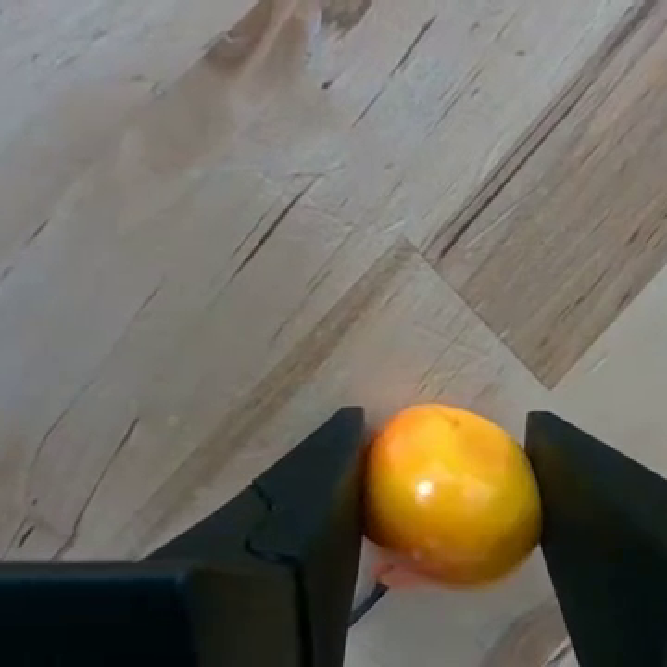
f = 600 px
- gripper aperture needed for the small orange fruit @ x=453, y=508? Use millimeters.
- 26 millimeters
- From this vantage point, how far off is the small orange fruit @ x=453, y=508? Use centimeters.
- 8.6 centimeters
